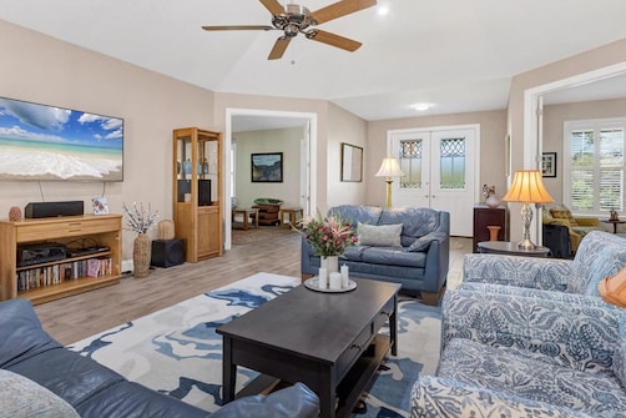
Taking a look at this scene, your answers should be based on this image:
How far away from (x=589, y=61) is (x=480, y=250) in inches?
92.4

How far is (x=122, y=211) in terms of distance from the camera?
4.56 meters

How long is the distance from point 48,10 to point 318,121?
13.6ft

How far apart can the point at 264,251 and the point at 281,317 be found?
4058 mm

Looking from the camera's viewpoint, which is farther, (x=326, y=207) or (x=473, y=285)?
(x=326, y=207)

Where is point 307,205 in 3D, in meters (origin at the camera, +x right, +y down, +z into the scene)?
(-0.12, -0.08, 6.77)

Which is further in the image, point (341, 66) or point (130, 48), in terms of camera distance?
point (341, 66)

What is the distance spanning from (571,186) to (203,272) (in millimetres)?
6596

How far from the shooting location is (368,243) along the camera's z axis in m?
4.21

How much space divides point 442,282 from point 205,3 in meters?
3.87

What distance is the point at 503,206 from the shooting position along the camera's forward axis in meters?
6.00

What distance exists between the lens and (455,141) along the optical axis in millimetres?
7955

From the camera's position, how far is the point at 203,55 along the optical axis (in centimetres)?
479

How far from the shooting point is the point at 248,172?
9755 mm

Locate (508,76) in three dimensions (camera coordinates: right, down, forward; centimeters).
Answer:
(258, -177, 501)

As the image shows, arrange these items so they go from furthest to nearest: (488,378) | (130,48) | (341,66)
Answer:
(341,66), (130,48), (488,378)

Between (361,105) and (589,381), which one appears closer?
(589,381)

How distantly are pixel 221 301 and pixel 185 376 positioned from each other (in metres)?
1.33

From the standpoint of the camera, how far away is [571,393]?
1453mm

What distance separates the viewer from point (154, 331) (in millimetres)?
2813

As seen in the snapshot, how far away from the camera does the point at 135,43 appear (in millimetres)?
4157

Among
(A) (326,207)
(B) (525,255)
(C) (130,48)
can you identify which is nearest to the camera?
(B) (525,255)

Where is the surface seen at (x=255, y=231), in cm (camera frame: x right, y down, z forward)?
(-130, 48, 820)
